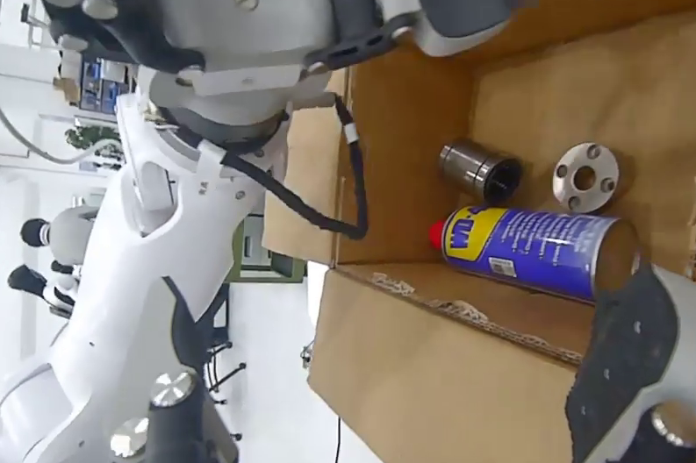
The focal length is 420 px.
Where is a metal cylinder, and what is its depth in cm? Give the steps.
Location: (492, 176)
Edges: (439, 156), (517, 186)
Size in pixels = √((517 − 439)² + (186 − 156)²) = 84 px
Actual size ≈ 8.7 cm
Depth = focal length × actual size ÷ size in pixels = 420 × 8.7 ÷ 84 = 43.5 cm
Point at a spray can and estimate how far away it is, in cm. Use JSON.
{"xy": [577, 256], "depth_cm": 29.7}
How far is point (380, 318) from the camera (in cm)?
33.6
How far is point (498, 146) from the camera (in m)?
0.44
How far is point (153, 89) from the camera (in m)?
0.14
